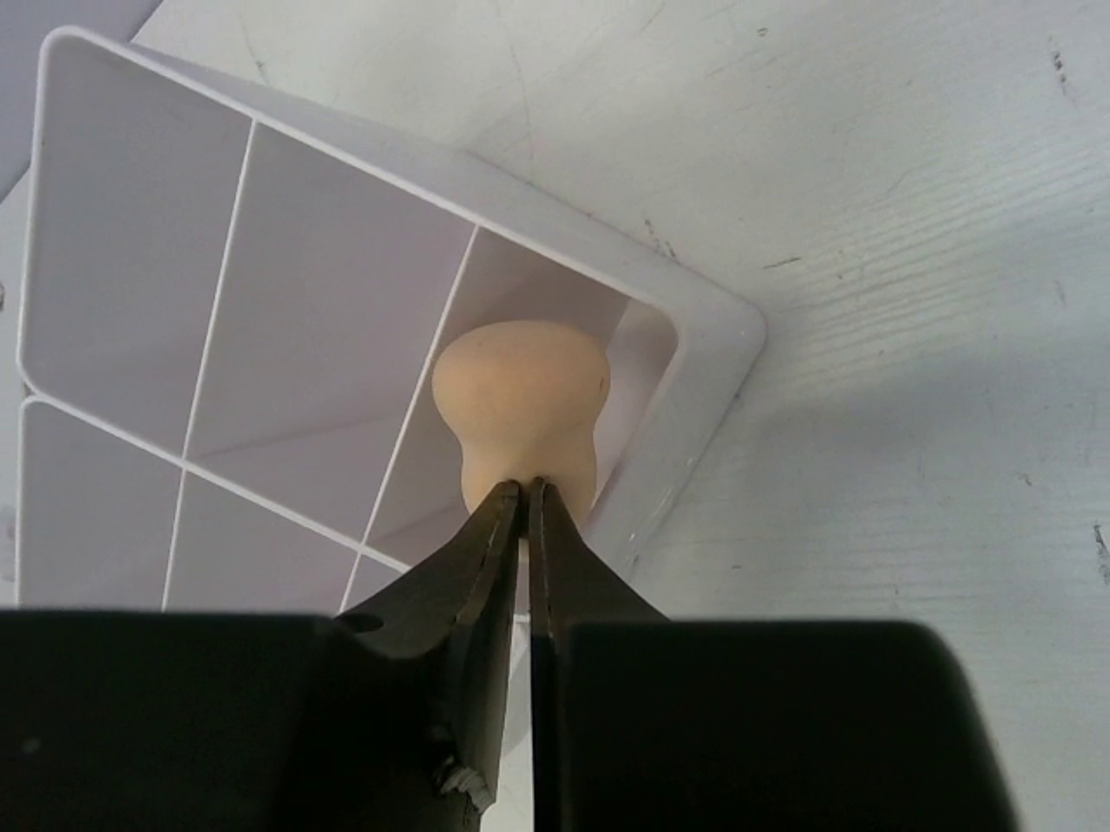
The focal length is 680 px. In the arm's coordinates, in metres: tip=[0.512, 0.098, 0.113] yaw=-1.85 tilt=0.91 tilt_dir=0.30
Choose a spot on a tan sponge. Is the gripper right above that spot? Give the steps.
Tan sponge: at (517, 390)
Where the gripper would land: (674, 449)
Gap right in the picture ≈ 0.001 m
Gap up in the picture ≈ 0.025 m
Picture right, in the arm's axes = (cos(yaw), sin(yaw)) = (cos(-1.85), sin(-1.85)) = (-0.276, -0.961)
Picture up, in the arm's axes = (-sin(yaw), cos(yaw)) = (0.961, -0.276)
Move = gap right × picture right + gap up × picture up = 0.001 × (-0.276, -0.961) + 0.025 × (0.961, -0.276) = (0.024, -0.008) m
Target = tip + move = (0.512, 0.098) + (0.024, -0.008) = (0.536, 0.090) m
Distance to move = √(0.024² + (-0.008)²) = 0.025 m
Lined up (within 0.02 m)? 0.025 ≥ 0.02, so no
